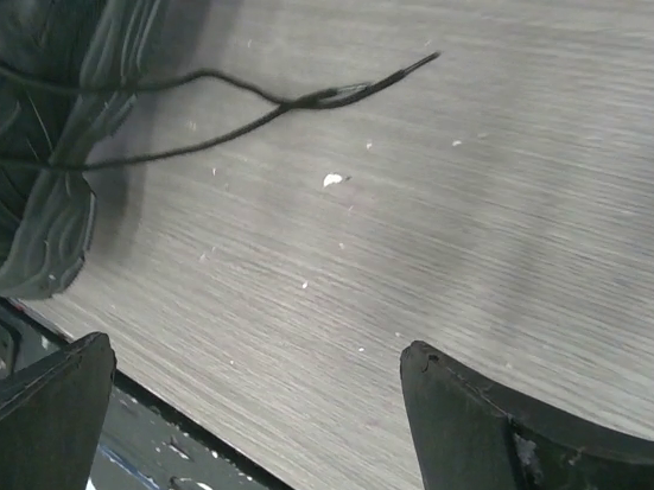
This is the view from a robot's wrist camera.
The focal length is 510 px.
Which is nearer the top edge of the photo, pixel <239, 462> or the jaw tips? The jaw tips
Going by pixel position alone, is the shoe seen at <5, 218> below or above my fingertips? Above
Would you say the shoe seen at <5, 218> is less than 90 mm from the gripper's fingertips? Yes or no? No
